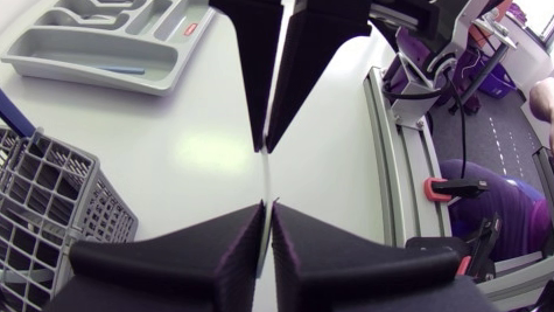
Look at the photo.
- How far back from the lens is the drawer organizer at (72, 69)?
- 26.5 centimeters.
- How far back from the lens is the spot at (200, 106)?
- 33.1 centimeters.
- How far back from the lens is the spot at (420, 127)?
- 33.6 centimeters.
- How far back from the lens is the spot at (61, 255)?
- 10.6 centimeters.
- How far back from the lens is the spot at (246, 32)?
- 10.0 centimeters.
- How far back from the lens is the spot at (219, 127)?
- 32.1 centimeters.
